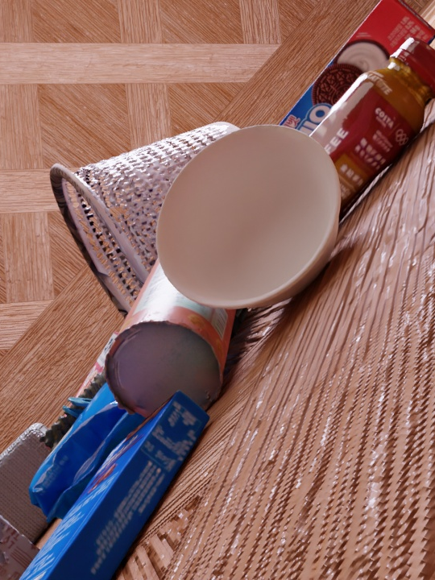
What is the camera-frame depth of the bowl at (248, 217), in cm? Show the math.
Opposite edges: (157, 219), (339, 219)
Real span across the line of sight ≈ 11.2 cm
Span in pixels = 339 − 157 = 182 px
Focal length ≈ 740 px
Distance = focal length × real span / span in pixels = 740 × 11.2 / 182 = 45.5 cm
